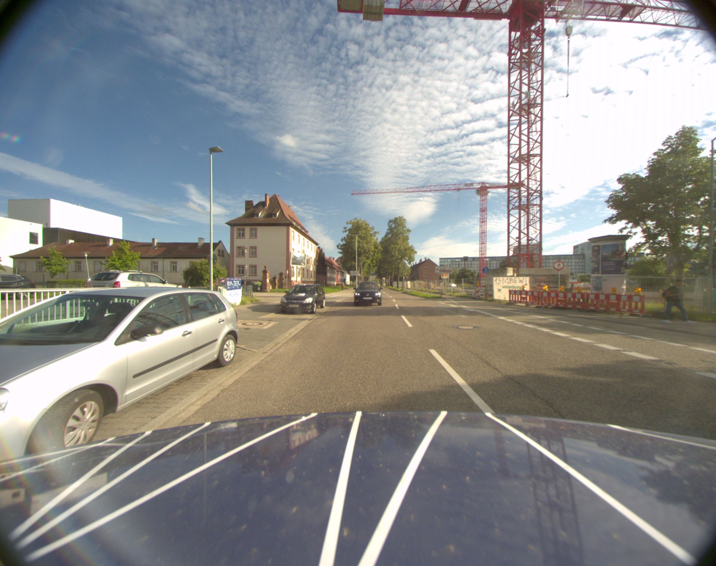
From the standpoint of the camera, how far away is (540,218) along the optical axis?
878 inches

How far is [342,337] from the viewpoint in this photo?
769 cm

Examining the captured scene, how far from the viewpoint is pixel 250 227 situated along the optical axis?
44515 millimetres

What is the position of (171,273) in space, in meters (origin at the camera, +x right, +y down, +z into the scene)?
(-33.78, -2.22, 45.27)

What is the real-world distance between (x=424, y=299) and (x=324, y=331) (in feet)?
50.0

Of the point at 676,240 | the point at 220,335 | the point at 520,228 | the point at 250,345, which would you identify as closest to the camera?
the point at 220,335

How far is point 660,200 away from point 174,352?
19626 mm

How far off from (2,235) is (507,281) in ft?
285

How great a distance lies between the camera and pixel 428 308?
14.5 metres

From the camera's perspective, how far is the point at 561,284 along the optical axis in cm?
2081

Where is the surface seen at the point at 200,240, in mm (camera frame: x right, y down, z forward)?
(-29927, -8483, 47317)

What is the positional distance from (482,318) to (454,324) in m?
2.52

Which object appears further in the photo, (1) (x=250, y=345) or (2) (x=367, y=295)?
(2) (x=367, y=295)

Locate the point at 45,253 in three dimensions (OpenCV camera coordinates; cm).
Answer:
(-5940, -618, 4751)

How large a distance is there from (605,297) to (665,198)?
5.37 m

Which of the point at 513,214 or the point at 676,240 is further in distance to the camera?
the point at 513,214

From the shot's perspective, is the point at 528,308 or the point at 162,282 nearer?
the point at 162,282

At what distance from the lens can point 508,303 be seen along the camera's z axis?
17.7 metres

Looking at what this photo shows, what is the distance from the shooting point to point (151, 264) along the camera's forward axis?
4544 cm

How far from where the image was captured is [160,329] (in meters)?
3.60

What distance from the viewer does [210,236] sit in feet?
42.3

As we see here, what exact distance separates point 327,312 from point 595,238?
15.7 m

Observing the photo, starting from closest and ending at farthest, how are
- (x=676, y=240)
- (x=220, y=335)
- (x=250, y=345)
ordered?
(x=220, y=335), (x=250, y=345), (x=676, y=240)
